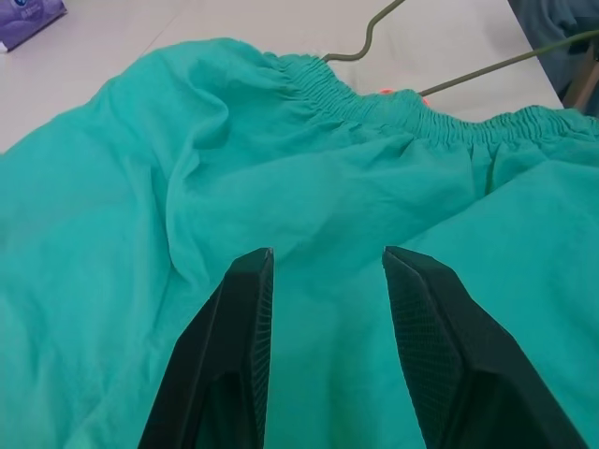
Find the depth of point [24, 328]. 0.175m
At what distance from the camera does point [46, 228] appear? 0.211m
i need the depth for point [364, 212] 0.181m
